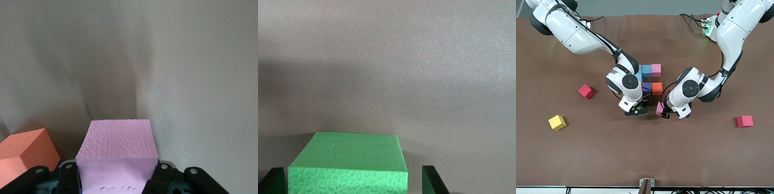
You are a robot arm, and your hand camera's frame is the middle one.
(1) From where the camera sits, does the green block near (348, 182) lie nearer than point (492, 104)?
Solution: yes
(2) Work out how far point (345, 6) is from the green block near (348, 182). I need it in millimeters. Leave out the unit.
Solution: 117
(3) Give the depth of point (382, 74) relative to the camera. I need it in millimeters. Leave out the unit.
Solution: 170
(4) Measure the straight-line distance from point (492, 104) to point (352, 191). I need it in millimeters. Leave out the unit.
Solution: 120
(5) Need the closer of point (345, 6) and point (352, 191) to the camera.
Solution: point (352, 191)
